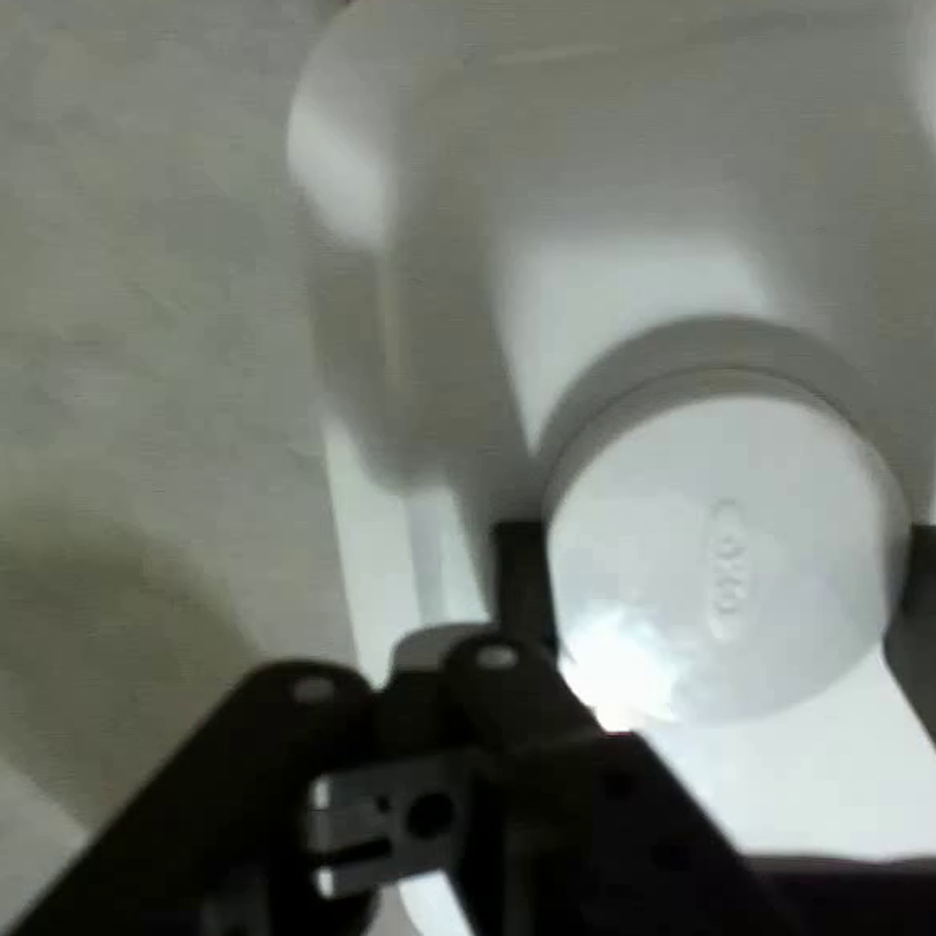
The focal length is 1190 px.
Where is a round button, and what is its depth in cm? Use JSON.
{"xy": [727, 499], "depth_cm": 15.5}
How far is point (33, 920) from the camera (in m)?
0.09
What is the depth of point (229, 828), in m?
0.10
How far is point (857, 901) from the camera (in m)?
0.09
